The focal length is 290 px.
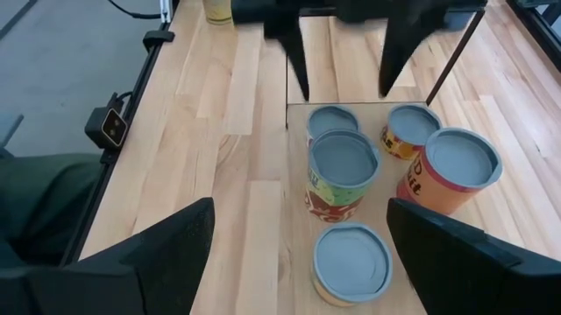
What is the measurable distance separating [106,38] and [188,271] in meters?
2.323

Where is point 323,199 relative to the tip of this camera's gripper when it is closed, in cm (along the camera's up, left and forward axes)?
(-2.0, -3.3, 16.0)

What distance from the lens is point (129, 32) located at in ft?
6.372

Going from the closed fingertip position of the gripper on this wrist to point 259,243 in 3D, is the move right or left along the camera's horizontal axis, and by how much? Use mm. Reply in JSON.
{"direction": "left", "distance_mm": 32}

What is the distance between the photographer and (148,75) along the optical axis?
0.509 m

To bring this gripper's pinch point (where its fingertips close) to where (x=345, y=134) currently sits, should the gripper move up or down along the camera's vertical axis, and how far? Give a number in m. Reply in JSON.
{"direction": "up", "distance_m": 0.042}

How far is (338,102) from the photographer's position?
0.451 metres

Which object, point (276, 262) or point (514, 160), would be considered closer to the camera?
point (276, 262)

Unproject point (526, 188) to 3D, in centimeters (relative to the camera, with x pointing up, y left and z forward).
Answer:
(-3.9, -32.7, 37.1)

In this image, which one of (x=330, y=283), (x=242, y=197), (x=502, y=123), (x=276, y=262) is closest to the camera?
(x=330, y=283)

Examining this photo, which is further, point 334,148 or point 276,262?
point 276,262

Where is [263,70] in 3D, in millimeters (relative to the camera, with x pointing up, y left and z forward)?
(159, 26, 508)

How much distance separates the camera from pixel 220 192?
0.379 metres

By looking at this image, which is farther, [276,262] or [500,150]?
[500,150]

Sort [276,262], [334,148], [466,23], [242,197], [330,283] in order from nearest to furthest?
[330,283], [334,148], [276,262], [242,197], [466,23]

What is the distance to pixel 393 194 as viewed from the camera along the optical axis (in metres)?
0.328

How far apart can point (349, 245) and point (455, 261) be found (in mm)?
174

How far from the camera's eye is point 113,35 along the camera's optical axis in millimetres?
1934

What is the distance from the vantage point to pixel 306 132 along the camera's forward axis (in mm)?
373

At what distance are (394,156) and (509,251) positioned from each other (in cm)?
30.2

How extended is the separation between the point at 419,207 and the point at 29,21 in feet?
9.450

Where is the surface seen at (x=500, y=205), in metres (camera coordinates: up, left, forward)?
(-0.059, -0.283, 0.360)

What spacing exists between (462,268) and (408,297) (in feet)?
0.806

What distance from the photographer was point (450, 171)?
251mm

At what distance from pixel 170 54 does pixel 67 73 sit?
164.5 cm

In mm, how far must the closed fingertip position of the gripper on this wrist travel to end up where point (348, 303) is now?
157

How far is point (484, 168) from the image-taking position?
25.2 cm
